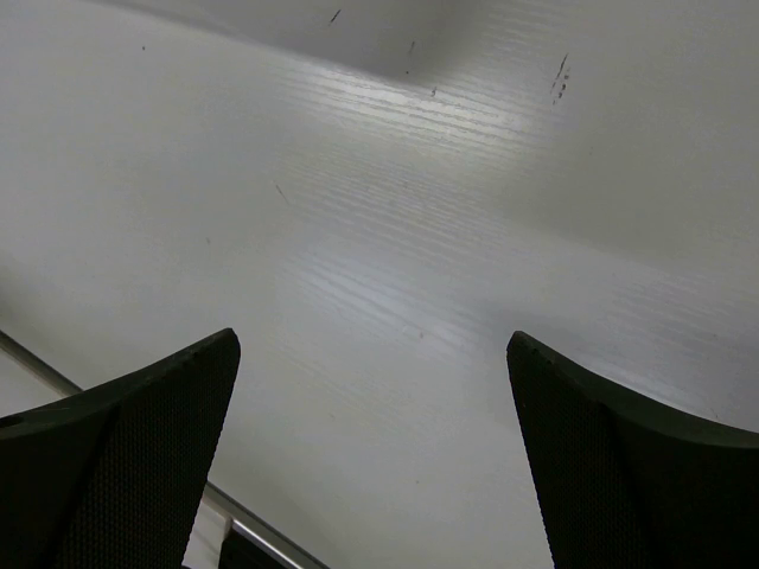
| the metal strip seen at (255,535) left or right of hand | left |
